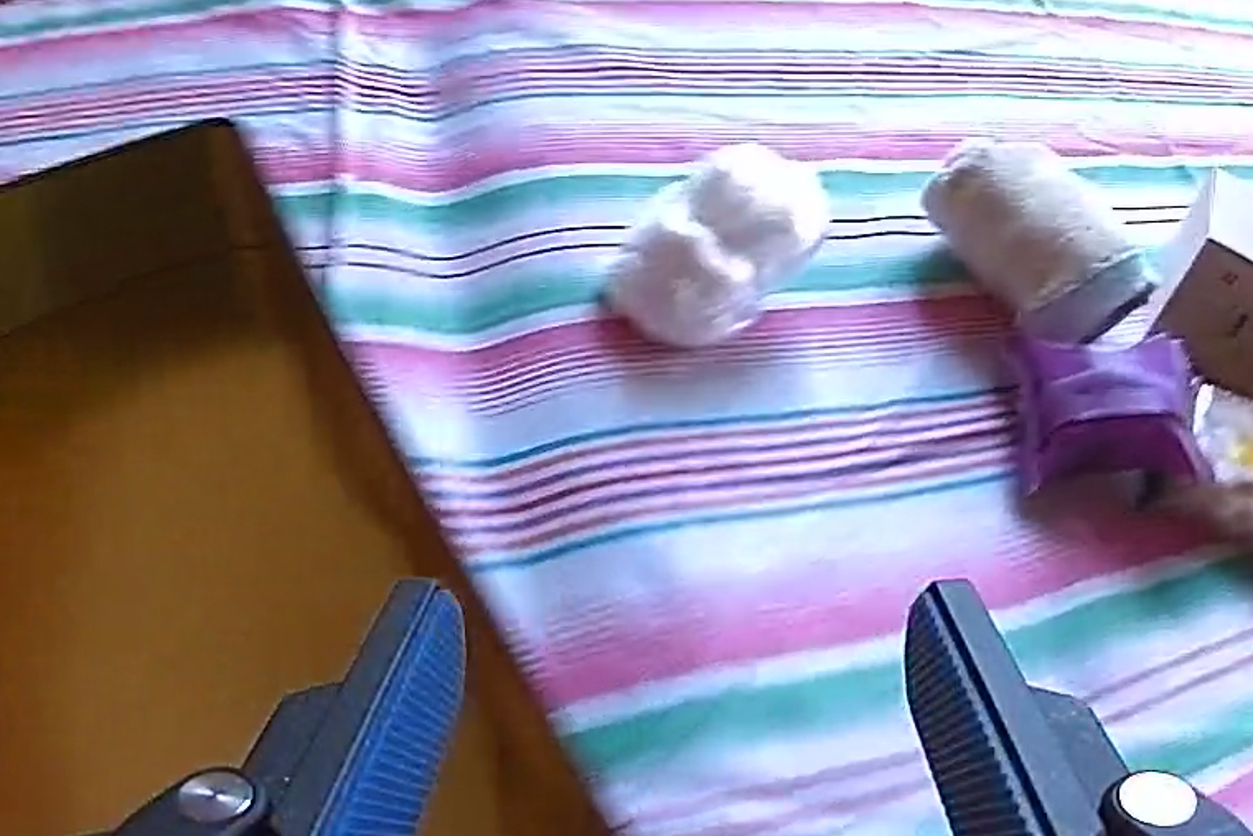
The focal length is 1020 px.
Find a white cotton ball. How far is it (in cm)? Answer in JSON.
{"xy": [714, 243], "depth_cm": 28.3}
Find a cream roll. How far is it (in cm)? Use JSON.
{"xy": [1019, 210], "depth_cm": 30.8}
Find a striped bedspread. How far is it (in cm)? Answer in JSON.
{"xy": [788, 581], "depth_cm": 24.8}
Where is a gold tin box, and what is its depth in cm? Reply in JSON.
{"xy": [79, 432], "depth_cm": 24.4}
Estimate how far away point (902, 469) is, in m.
0.279
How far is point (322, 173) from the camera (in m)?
0.320
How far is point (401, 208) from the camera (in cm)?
32.2
